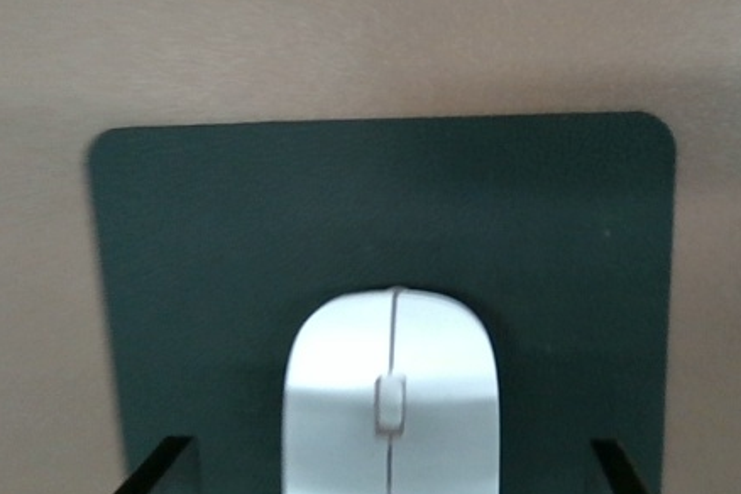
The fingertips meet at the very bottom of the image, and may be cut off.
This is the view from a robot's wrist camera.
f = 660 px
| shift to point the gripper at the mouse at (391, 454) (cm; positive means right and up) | (0.0, 0.4) |
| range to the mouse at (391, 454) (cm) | 16.8 |
